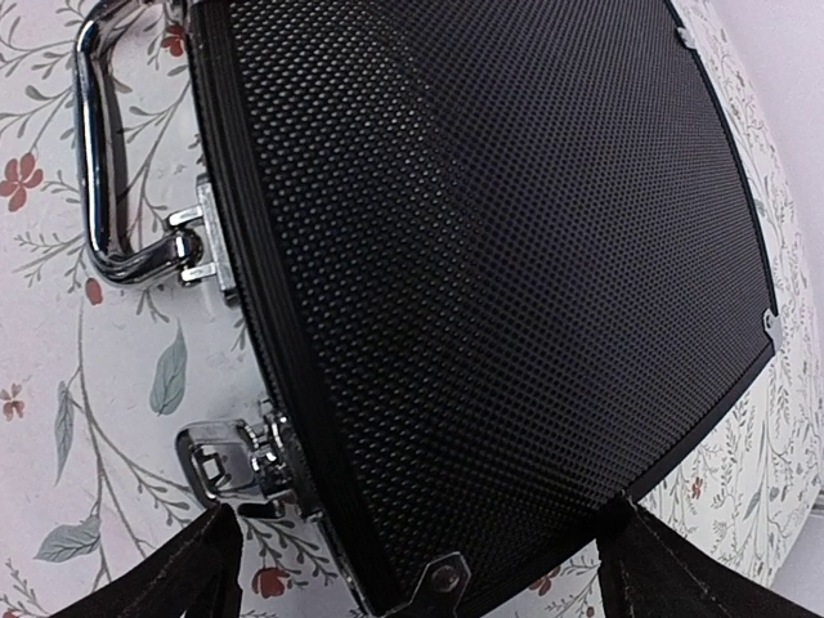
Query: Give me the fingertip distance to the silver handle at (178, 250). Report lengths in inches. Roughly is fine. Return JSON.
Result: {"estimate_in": 4}
